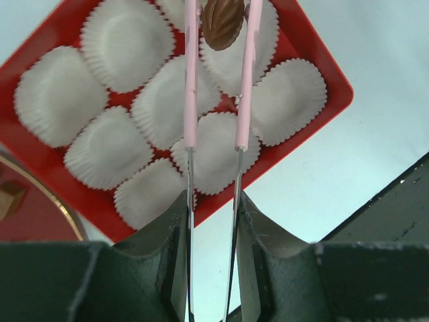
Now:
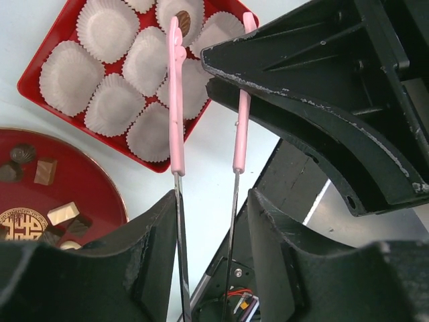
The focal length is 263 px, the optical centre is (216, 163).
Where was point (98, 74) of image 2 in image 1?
[101, 99]
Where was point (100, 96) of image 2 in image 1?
[98, 127]
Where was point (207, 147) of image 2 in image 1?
[221, 225]
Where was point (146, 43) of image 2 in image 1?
[177, 73]
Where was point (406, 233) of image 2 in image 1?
out of view
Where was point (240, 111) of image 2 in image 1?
moved
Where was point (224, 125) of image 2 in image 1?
hidden
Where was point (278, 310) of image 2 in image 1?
on the gripper
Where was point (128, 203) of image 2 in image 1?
hidden
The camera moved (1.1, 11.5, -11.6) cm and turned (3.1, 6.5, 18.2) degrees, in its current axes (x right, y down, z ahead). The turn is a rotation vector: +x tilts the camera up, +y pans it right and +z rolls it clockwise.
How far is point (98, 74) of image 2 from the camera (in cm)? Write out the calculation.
Same point in image 1: (101, 99)
Lens distortion: small
Corrected for the turn = (101, 99) rotated by (-3.1, -6.5, -18.2) degrees = (52, 156)
Shift in y = 156 - 74 = 82 px
Pixels from centre = 156 - 163 = -7 px
Depth = (focal length * move down - pixels from centre * move ahead) / shift = (263 * 11.5 - (-7) * (-11.6)) / 82 = (3024.5 - 81.2) / 82 = 2943.3 / 82 = 35.9 cm
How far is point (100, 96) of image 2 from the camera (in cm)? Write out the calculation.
Same point in image 1: (98, 127)
Lens distortion: small
Corrected for the turn = (98, 127) rotated by (-3.1, -6.5, -18.2) degrees = (57, 185)
Shift in y = 185 - 96 = 89 px
Pixels from centre = 185 - 163 = 22 px
Depth = (focal length * move down - pixels from centre * move ahead) / shift = (263 * 11.5 - 22 * (-11.6)) / 89 = (3024.5 - (-255.2)) / 89 = 3279.7 / 89 = 36.9 cm
